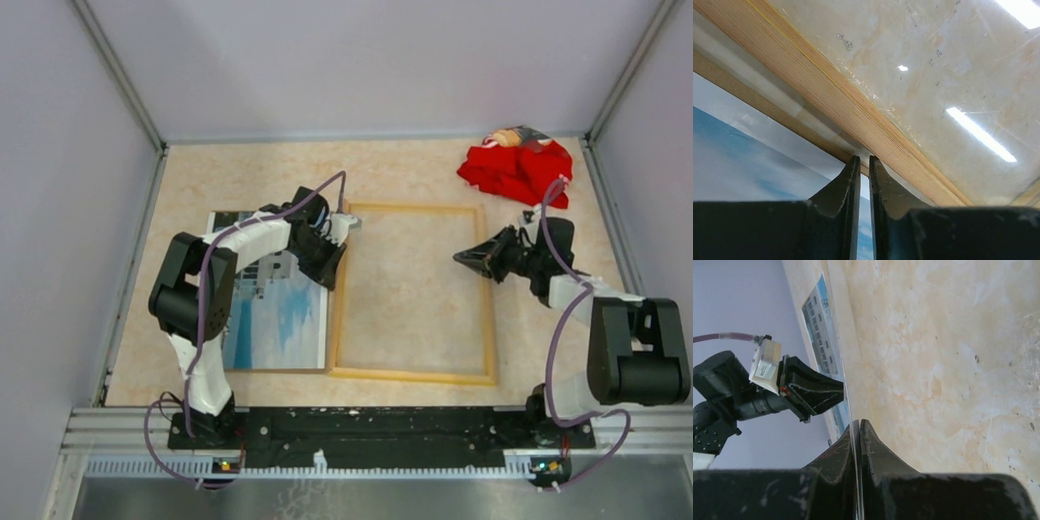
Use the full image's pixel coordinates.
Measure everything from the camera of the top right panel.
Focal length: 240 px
What is the forward (approach-axis) distance from the jaw tips to the pane near 967,82? Give it in cm.
Answer:
4.5
I need to center on the brown backing board near 700,68. Shift left or right?
Answer:
left
Compute the lateral displacement of the pane near 967,82 from the center of the fingertips. Give it in cm.
Answer:
right 6.9
